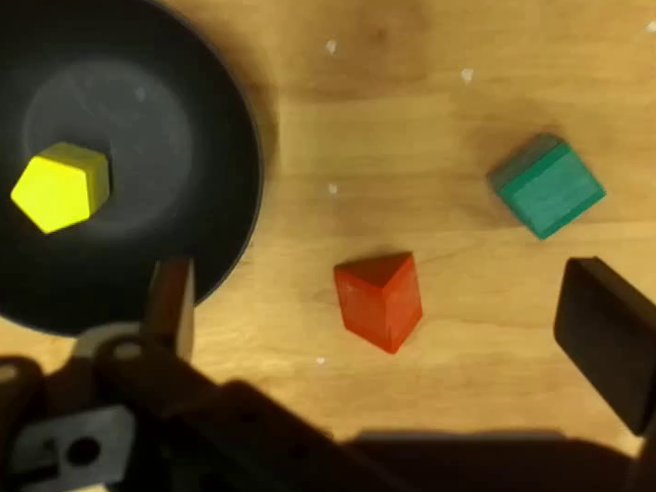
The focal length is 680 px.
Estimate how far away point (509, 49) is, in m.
0.352
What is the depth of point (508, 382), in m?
0.408
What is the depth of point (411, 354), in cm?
40.5
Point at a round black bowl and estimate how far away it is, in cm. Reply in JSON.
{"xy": [61, 61], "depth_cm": 35.2}
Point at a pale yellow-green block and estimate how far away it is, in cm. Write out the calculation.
Position in the image: (61, 189)
Edge pixels: (30, 218), (96, 152)
Size in pixels = √((96 − 30)² + (218 − 152)²) = 93 px
Physical size ≈ 4.7 cm
Depth = focal length × physical size ÷ size in pixels = 680 × 4.7 ÷ 93 = 34.4 cm
